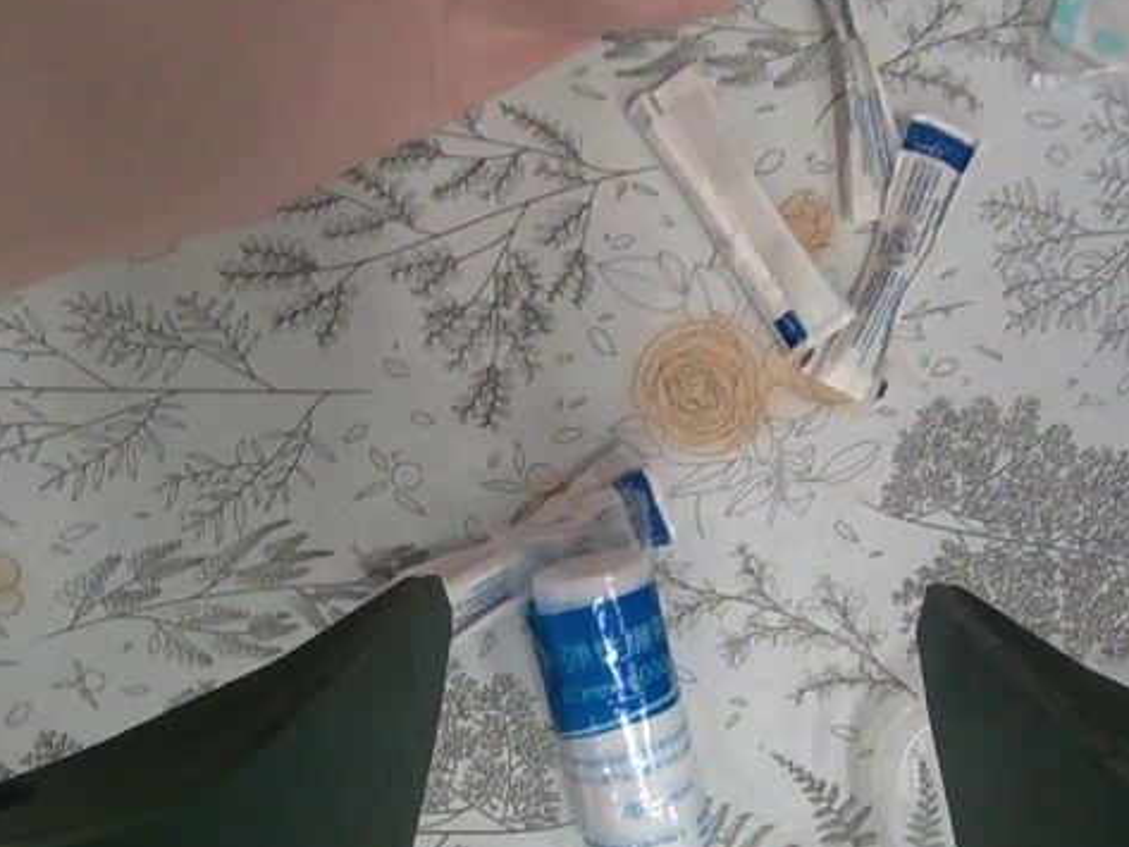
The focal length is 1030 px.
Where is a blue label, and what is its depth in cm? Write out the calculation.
Position in the image: (602, 643)
Edges: (543, 674), (667, 646)
Size in pixels = √((667 − 543)² + (674 − 646)²) = 127 px
Actual size ≈ 3.2 cm
Distance = focal length × actual size ÷ size in pixels = 1030 × 3.2 ÷ 127 = 26.0 cm
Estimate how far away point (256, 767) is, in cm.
8.4
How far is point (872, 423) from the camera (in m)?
0.302
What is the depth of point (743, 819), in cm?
29.8
